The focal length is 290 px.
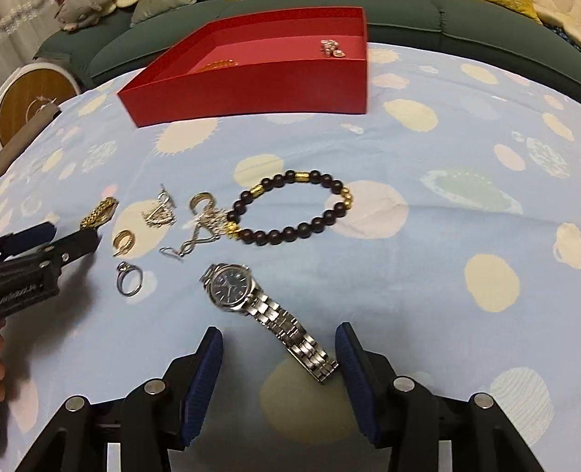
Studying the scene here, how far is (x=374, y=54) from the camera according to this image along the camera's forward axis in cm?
28.4

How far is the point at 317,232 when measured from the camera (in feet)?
0.504

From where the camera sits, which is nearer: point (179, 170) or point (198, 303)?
point (198, 303)

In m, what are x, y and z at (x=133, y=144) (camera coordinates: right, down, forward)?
(-0.158, -0.096, 0.248)

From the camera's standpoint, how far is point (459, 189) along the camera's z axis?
0.516 ft

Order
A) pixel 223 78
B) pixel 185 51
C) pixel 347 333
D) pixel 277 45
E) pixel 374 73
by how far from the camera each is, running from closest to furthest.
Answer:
1. pixel 347 333
2. pixel 223 78
3. pixel 374 73
4. pixel 185 51
5. pixel 277 45

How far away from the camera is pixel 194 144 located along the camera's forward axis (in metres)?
0.222

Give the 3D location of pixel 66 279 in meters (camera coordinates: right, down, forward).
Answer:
(-0.170, 0.030, 0.165)

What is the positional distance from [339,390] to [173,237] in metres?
0.131

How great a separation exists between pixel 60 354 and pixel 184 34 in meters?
1.036

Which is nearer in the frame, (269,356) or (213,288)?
(269,356)

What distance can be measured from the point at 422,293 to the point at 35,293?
204 millimetres

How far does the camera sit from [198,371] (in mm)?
82

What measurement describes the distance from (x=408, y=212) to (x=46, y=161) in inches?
18.21

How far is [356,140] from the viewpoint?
19.3 cm

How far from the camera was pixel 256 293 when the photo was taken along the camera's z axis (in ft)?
0.446

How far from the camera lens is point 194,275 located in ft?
0.494

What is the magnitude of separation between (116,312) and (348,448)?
0.482ft

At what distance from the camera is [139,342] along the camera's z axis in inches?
5.18

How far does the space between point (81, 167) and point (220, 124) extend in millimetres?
177

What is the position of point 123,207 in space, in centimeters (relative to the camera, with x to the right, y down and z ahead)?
(-13.0, -2.4, 19.5)

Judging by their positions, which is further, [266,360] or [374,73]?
[374,73]

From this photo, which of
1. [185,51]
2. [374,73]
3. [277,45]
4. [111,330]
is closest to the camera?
[111,330]
